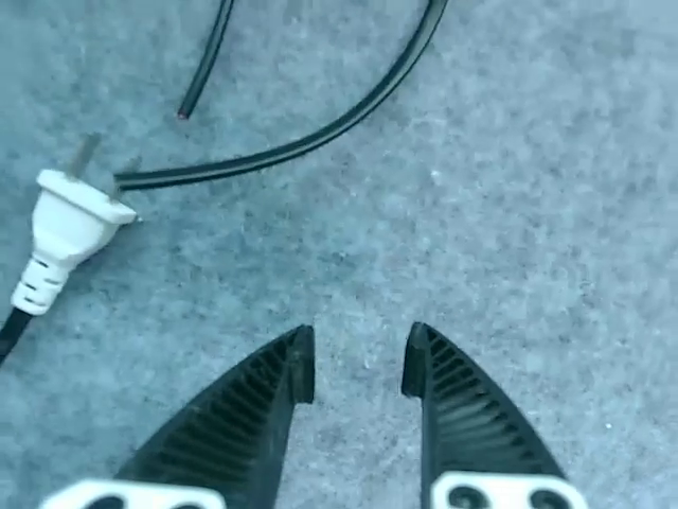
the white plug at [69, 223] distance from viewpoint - 5.0 inches
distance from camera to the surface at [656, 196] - 6.0 inches
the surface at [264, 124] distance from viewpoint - 5.5 inches
